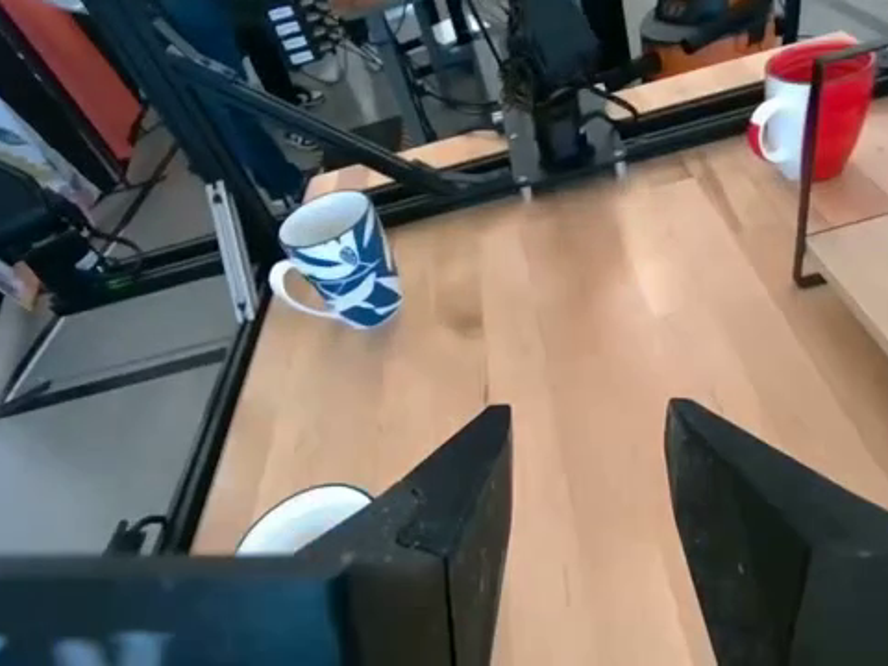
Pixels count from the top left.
Distance from the fingertips to the mug located at 335,246: 0.430 meters.
